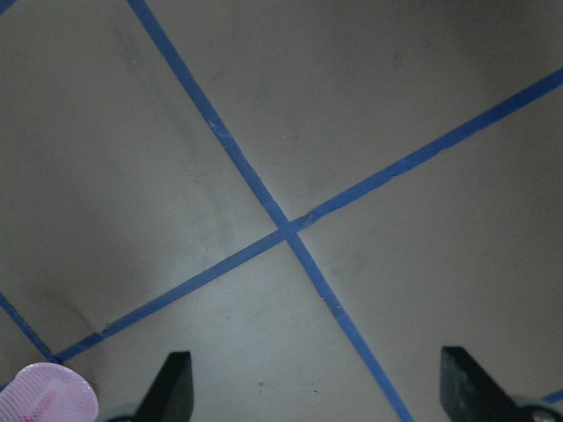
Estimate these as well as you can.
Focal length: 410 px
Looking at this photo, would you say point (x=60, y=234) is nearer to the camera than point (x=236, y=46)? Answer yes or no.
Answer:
No
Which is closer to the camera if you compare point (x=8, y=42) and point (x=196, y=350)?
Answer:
point (x=8, y=42)
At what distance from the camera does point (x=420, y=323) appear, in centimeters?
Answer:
32.7
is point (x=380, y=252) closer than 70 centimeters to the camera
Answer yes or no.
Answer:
Yes
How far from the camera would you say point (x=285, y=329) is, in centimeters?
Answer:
33.7
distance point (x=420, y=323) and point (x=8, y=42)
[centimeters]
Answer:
36.9
